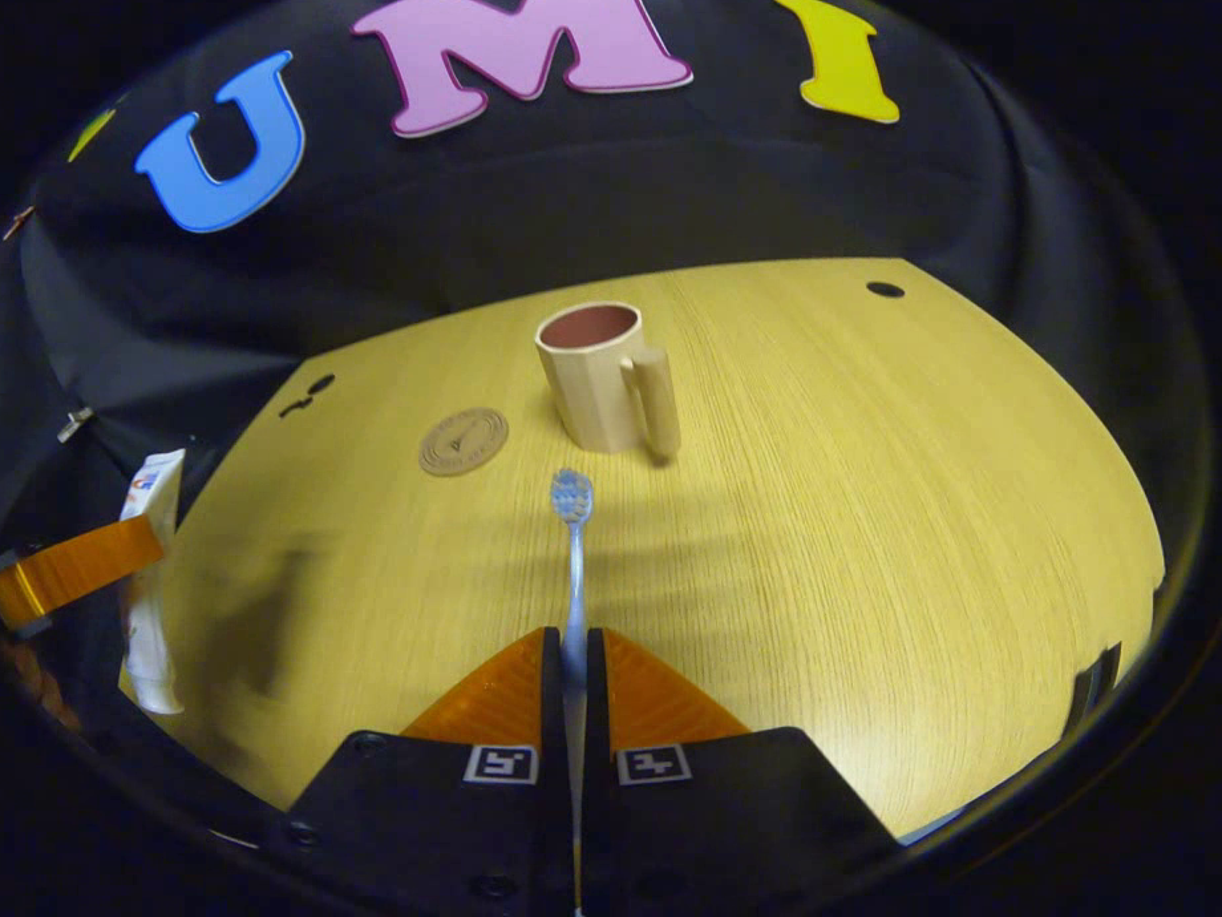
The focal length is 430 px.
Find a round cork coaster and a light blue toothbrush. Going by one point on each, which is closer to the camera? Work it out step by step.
Round cork coaster: at (462, 440), depth ≈ 38.7 cm
Light blue toothbrush: at (575, 512), depth ≈ 16.4 cm
Comparison: 16.4 < 38.7
Closer: light blue toothbrush
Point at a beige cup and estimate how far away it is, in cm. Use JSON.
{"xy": [601, 379], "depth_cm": 27.8}
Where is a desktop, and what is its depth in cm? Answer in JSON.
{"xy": [846, 492], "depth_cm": 23.2}
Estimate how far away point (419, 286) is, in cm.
57.6
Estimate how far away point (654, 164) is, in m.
0.401
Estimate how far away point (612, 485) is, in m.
0.297
